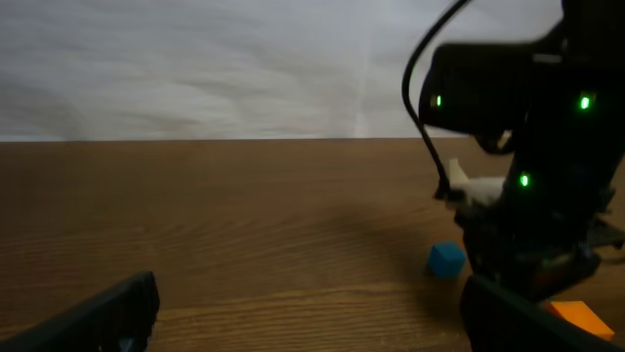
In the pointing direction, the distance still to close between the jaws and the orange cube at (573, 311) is 130 mm.
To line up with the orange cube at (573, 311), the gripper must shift right.
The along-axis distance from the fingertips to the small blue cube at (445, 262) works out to 197 mm.
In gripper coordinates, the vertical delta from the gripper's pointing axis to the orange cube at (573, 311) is 153 mm down.
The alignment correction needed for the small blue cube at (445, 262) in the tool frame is 145 mm right and 159 mm down.
